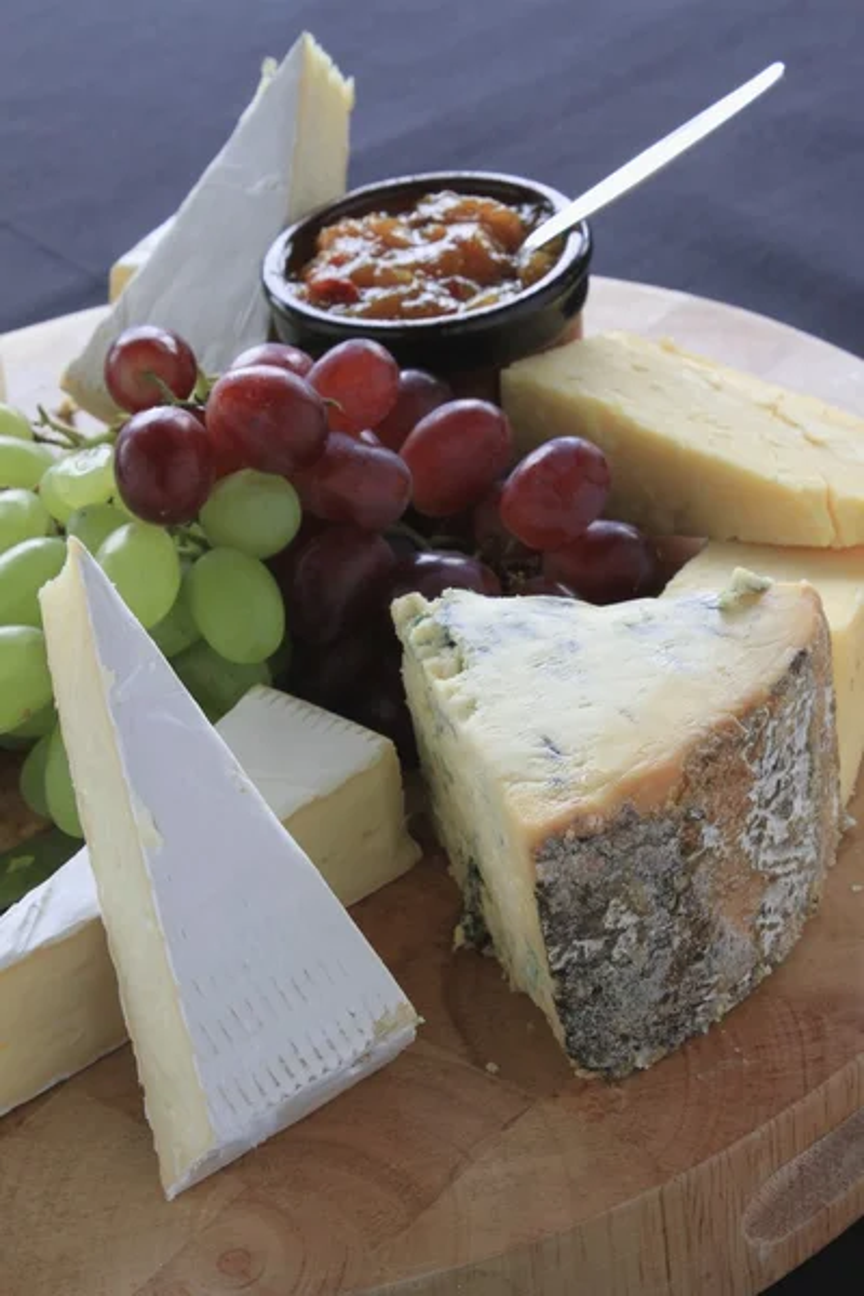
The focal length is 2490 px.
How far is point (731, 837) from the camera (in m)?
0.44
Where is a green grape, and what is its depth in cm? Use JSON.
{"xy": [236, 605], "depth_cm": 48.9}
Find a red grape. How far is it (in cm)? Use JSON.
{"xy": [266, 420], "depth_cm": 48.8}
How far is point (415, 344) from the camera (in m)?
0.55
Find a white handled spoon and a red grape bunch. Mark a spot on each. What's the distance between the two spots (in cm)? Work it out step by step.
White handled spoon: at (653, 158), depth ≈ 57.5 cm
Red grape bunch: at (348, 510), depth ≈ 49.9 cm
Difference across the image ≈ 10.9 cm
Depth difference = 57.5 − 49.9 = 7.6 cm
Straight-line distance = √(difference across the image² + depth difference²) = √(10.9² + 7.6²) = 13.3 cm
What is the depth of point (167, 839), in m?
0.43
